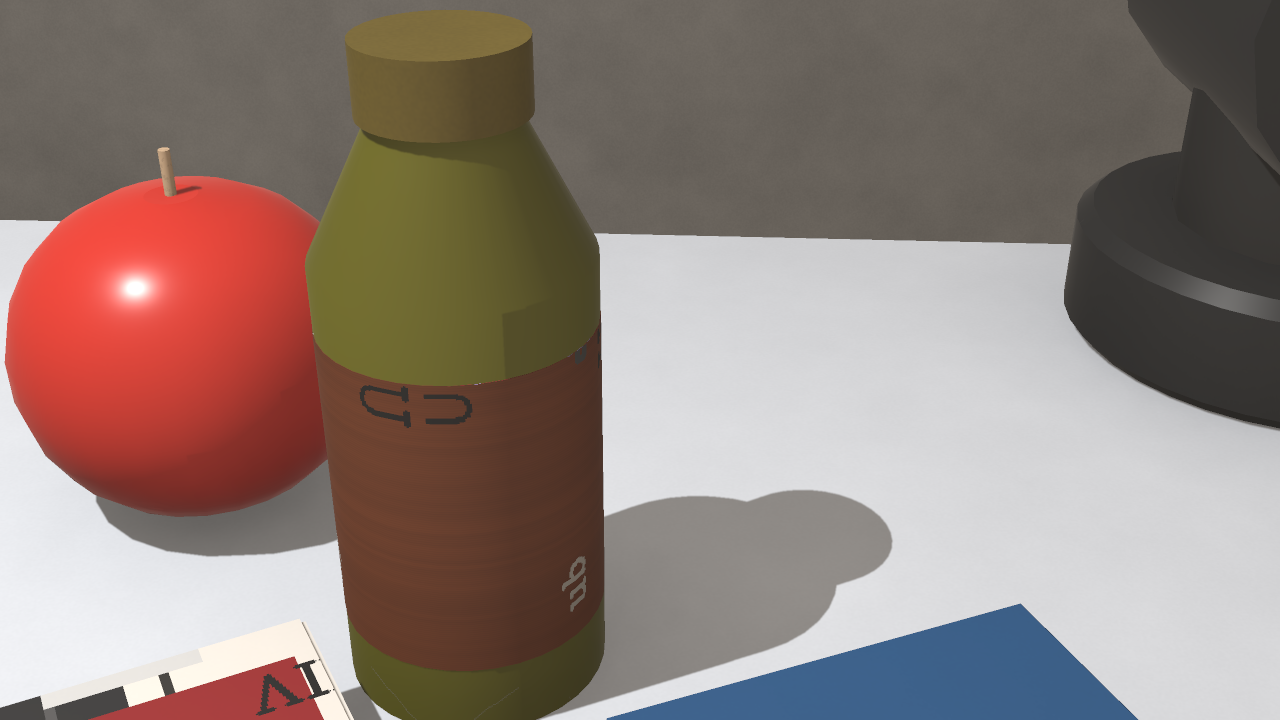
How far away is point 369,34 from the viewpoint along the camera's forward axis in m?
0.230

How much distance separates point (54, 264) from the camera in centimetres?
29.7

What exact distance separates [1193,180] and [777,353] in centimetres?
12.1

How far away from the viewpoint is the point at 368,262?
229mm

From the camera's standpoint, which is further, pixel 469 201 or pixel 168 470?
pixel 168 470

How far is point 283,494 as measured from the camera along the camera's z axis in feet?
1.110

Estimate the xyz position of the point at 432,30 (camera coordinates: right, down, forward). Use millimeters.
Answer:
(-34, -54, 233)

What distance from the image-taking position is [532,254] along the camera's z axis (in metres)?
0.232

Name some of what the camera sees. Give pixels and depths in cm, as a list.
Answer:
- bottle (460,380): 23.2 cm

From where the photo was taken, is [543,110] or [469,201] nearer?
[469,201]

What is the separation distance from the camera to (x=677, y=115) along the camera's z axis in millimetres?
579

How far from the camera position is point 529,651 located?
10.35 inches

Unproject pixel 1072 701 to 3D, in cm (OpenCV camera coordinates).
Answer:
(7.3, 5.8, 24.1)

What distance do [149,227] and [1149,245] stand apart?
25.1cm

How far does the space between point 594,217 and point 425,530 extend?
0.367 meters

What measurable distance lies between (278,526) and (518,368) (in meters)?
0.117

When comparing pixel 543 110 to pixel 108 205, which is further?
pixel 543 110

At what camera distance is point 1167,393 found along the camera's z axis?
14.89 inches
